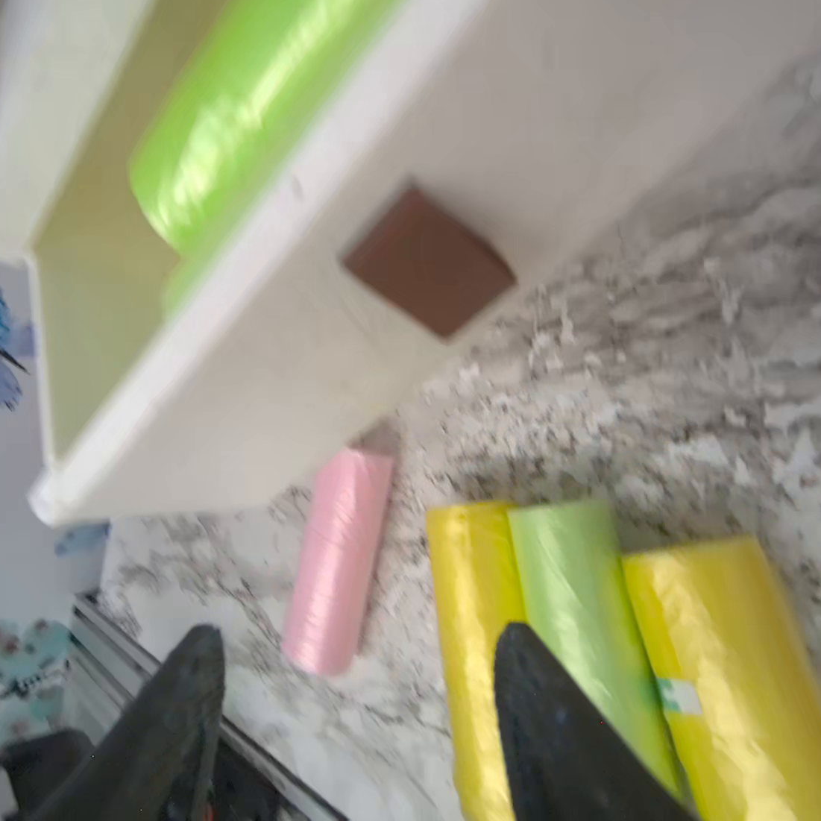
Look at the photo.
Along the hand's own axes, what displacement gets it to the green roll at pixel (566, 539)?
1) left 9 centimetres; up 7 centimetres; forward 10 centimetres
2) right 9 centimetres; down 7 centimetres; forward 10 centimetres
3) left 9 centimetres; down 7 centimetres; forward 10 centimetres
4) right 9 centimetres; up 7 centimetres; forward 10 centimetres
2
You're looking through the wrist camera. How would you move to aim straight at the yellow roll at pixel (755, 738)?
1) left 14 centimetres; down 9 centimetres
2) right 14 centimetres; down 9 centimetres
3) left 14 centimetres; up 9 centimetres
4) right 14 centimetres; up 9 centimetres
2
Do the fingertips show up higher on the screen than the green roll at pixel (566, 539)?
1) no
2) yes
1
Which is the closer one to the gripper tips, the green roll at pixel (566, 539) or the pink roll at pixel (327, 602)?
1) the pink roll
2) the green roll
2
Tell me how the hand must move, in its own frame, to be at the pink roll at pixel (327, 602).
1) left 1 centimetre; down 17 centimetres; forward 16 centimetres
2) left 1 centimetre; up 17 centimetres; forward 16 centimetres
1
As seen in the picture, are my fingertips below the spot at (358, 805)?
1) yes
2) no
2
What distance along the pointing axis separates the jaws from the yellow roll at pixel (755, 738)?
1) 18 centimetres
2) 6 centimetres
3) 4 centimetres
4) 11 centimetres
3
